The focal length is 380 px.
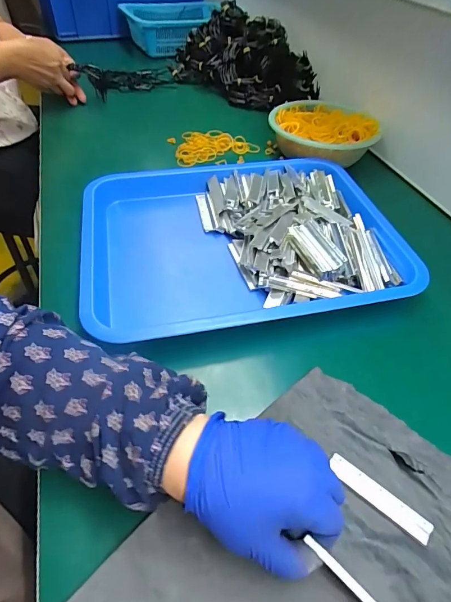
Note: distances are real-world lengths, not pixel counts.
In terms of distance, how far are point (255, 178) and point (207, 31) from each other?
555 millimetres

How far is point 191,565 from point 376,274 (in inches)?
13.42

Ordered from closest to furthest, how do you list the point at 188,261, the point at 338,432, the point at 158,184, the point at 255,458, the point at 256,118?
the point at 255,458, the point at 338,432, the point at 188,261, the point at 158,184, the point at 256,118

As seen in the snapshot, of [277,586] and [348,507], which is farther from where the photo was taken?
[348,507]

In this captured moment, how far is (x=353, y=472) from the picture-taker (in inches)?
12.33

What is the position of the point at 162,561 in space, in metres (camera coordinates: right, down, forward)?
(-0.044, 0.179, 0.270)

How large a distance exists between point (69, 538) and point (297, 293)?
30.1 cm

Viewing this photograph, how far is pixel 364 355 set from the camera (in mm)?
419

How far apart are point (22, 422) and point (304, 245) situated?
0.34 m

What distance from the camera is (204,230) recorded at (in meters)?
0.51

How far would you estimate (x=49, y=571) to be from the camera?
27.4cm

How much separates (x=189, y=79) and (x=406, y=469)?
0.93 metres

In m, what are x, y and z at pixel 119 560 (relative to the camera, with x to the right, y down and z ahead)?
(-0.072, 0.177, 0.268)

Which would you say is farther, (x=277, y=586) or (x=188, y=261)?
(x=188, y=261)

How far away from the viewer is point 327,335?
0.42 m

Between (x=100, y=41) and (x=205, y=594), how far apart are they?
4.514ft

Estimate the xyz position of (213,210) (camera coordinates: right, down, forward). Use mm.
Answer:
(-16, -128, 529)

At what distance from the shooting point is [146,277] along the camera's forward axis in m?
0.45

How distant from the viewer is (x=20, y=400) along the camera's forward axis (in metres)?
0.27

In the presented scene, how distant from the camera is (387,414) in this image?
0.35m

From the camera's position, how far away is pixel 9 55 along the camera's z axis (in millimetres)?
644

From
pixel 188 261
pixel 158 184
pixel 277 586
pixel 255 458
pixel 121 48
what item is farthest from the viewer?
pixel 121 48

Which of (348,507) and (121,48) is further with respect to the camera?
(121,48)
